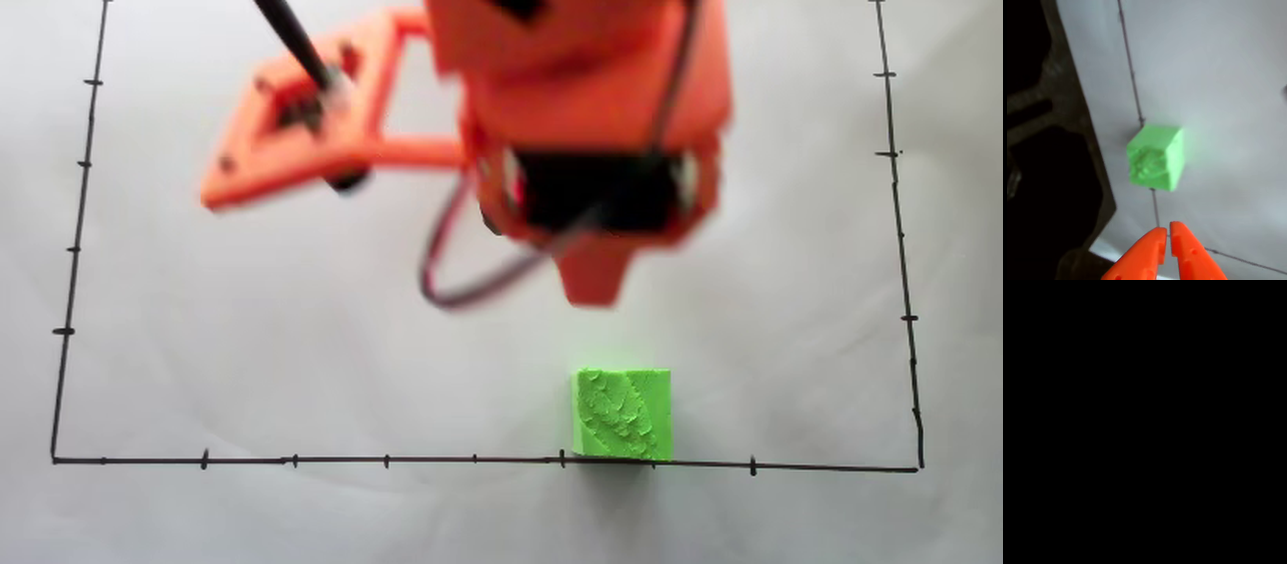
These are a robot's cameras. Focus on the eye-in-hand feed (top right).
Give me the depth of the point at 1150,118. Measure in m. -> 0.144 meters
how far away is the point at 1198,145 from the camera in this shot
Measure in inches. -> 5.4 inches
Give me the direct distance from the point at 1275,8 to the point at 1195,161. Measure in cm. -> 9.6 centimeters
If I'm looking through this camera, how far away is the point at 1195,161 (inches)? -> 5.7 inches
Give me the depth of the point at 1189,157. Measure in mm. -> 143 millimeters
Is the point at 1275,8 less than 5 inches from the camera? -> yes
